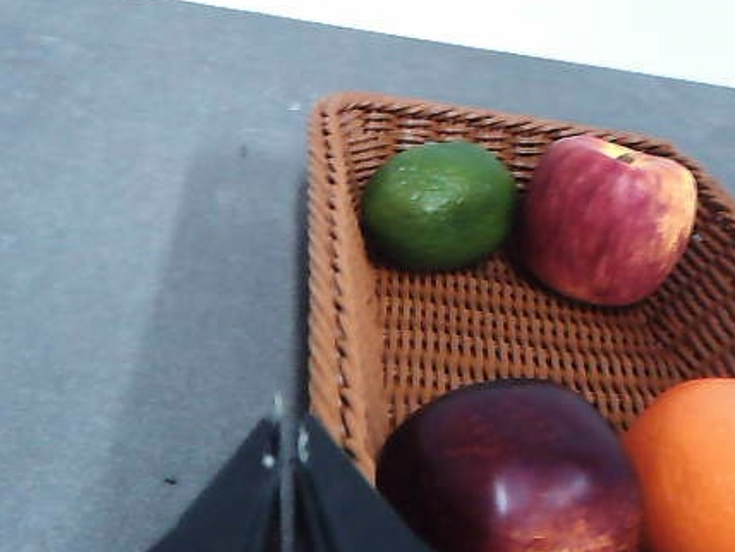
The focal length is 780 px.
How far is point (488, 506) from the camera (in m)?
0.190
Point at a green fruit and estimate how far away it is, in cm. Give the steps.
Pixel: (438, 202)
Endpoints: (363, 205), (514, 205)
Size in pixels = 514 − 363 = 151 px
Real size ≈ 7.0 cm
Distance from the camera = focal length × real size / size in pixels = 780 × 7.0 / 151 = 36.2 cm
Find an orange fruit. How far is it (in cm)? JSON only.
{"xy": [725, 451], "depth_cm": 21.2}
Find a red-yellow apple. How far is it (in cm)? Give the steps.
Pixel: (610, 208)
Endpoints: (583, 299), (627, 148)
Size in pixels = √((627 − 583)² + (299 − 148)²) = 157 px
Real size ≈ 6.9 cm
Distance from the camera = focal length × real size / size in pixels = 780 × 6.9 / 157 = 34.3 cm
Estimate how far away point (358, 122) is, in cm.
39.6
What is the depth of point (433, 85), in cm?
62.0
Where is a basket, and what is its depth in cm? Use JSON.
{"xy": [397, 337], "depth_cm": 32.1}
